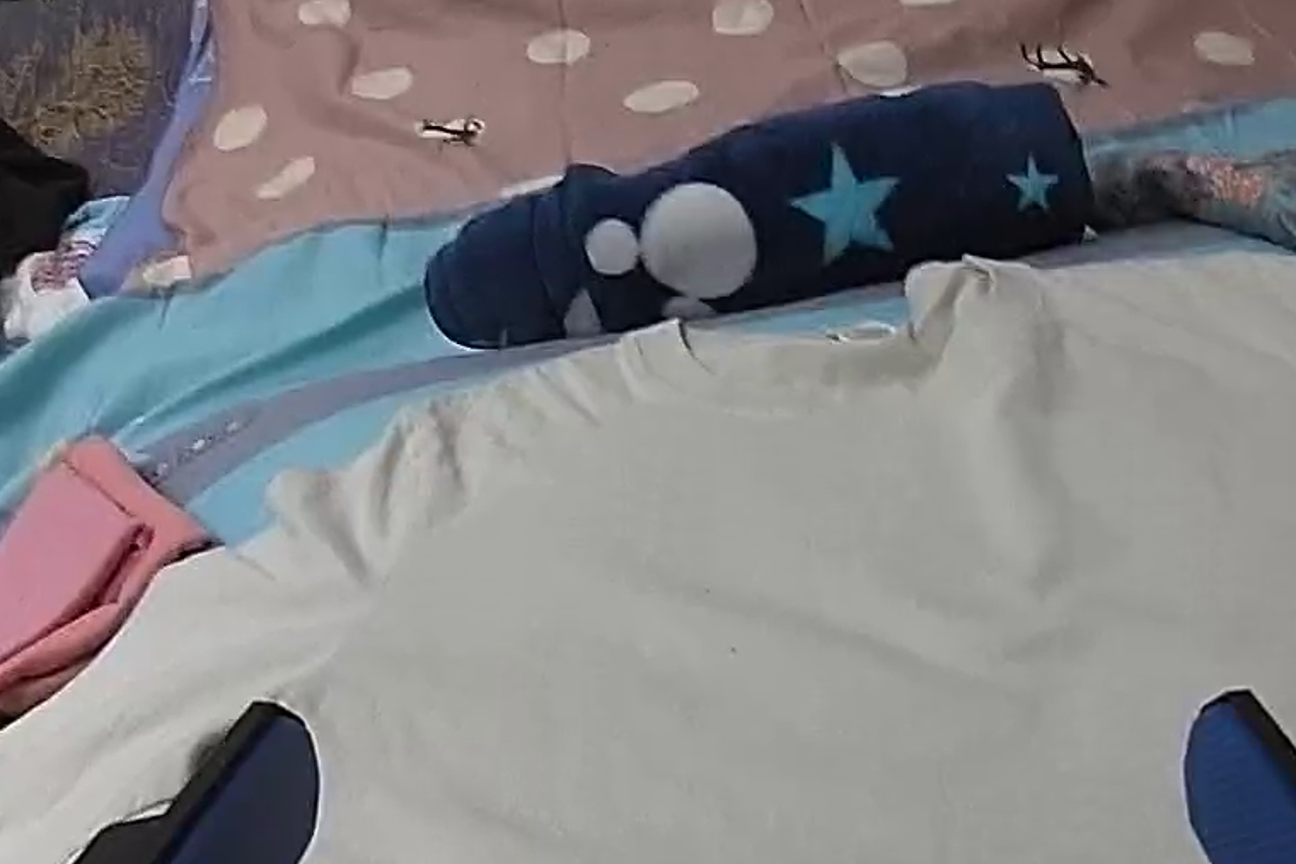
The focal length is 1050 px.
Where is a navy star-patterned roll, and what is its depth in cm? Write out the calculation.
Pixel: (771, 227)
Edge pixels: (425, 283), (1083, 147)
Size in the image = sqrt((1083 - 425)^2 + (283 - 147)^2) = 672 px
Actual size: about 36.6 cm
Distance from the camera = focal length * actual size / size in the image = 1050 * 36.6 / 672 = 57.2 cm
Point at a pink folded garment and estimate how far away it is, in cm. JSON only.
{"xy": [0, 612], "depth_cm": 42.1}
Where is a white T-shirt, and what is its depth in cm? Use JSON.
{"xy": [860, 662], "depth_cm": 26.8}
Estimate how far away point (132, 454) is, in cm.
63.8
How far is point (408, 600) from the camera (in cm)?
30.9
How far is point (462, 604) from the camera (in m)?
0.306
